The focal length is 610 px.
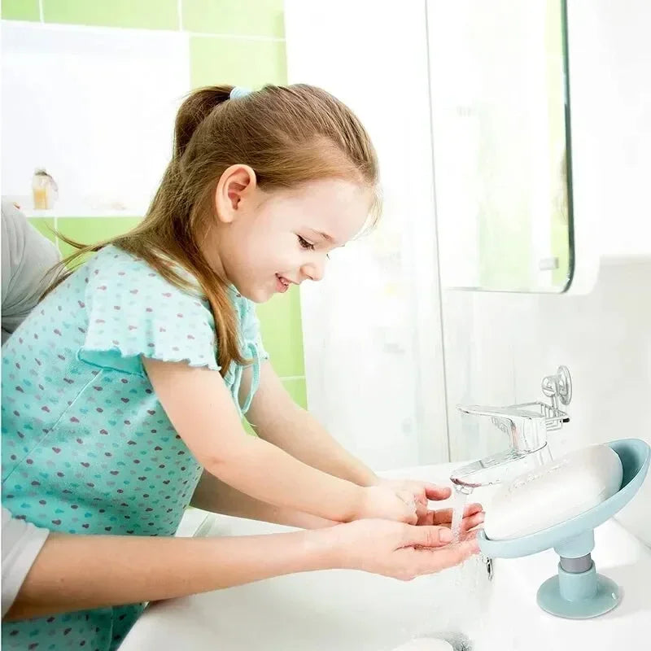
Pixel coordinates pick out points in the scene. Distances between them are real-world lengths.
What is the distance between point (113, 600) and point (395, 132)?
0.92m

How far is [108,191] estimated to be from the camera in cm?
117

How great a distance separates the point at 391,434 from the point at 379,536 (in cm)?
66

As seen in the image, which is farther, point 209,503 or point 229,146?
point 209,503

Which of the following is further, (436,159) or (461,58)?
(436,159)

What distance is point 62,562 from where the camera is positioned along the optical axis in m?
0.52

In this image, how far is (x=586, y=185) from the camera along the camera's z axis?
1.53ft

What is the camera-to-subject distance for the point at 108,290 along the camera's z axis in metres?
0.56

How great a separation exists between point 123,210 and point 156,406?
2.18ft

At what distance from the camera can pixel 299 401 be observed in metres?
1.21

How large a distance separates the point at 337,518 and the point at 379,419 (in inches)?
23.6

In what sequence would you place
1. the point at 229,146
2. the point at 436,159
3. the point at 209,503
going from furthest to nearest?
the point at 436,159, the point at 209,503, the point at 229,146

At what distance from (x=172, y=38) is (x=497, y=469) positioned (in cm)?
100

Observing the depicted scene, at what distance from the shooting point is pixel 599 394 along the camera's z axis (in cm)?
67

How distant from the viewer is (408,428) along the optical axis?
1.21m

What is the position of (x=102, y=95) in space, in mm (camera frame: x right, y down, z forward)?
(-422, -434, 1148)

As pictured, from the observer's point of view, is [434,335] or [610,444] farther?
[434,335]

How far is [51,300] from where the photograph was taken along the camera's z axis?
0.64 m

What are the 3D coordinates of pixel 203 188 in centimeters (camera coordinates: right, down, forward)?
(-14, -15, 69)

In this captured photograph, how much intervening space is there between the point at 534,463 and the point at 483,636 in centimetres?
17

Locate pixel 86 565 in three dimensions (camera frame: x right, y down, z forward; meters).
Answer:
(-0.21, 0.21, 0.52)

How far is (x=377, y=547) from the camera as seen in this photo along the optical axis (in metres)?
0.55

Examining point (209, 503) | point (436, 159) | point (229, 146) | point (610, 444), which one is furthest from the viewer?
point (436, 159)
